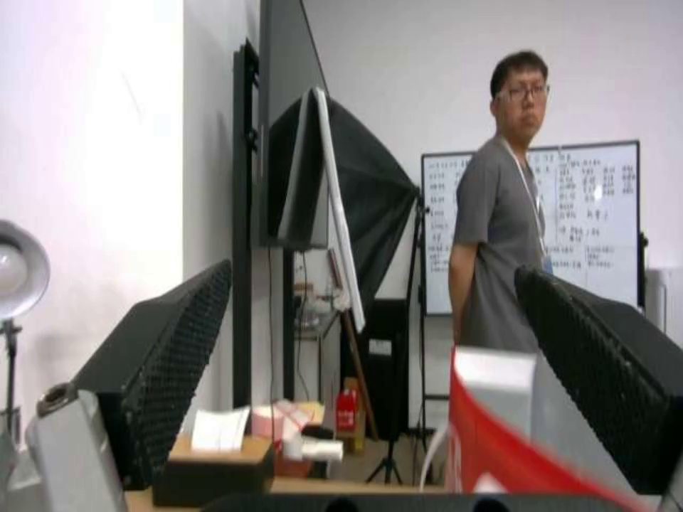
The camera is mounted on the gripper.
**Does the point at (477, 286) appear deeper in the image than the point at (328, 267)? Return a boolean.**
false

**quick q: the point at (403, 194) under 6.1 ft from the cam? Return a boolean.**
true

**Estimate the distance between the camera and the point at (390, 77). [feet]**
8.5

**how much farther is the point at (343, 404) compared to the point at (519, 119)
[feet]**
4.4

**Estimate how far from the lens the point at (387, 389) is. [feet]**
8.9

